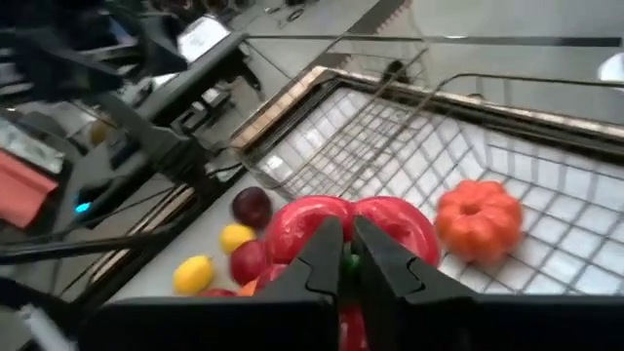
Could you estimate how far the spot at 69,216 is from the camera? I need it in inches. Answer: 34 inches
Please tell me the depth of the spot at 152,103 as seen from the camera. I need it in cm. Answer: 88 centimeters
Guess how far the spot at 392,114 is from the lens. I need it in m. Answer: 0.56 meters
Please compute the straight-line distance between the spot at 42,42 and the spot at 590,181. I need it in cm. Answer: 51 centimeters
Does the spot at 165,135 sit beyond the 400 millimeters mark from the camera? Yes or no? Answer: yes
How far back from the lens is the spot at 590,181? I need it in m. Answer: 0.32 meters
